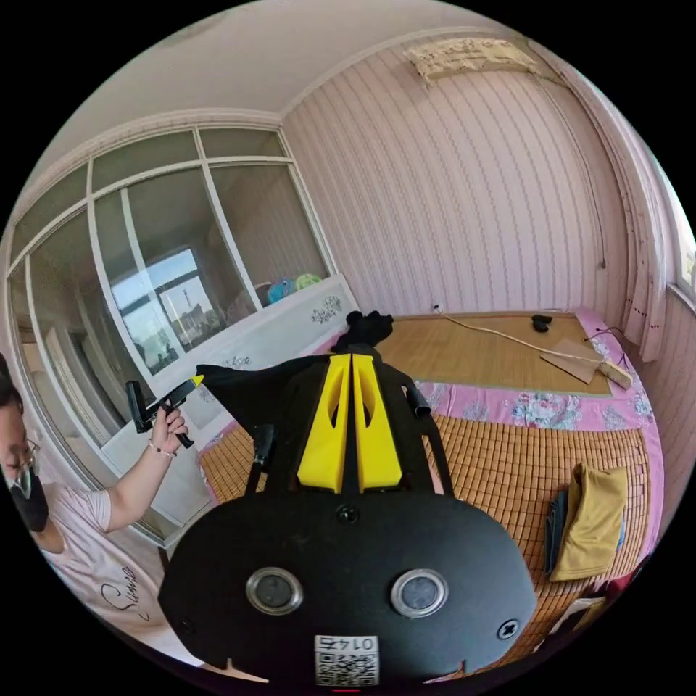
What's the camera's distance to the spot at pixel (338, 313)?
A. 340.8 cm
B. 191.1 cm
B
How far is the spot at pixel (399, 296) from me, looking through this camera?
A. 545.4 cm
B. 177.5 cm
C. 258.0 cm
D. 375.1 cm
B
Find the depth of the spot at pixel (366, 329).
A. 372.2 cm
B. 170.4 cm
B
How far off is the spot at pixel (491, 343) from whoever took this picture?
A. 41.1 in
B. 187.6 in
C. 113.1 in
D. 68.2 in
A
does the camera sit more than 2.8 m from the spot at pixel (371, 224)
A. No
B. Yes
A
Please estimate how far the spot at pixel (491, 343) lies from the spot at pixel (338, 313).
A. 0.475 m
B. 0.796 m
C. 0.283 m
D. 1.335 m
D
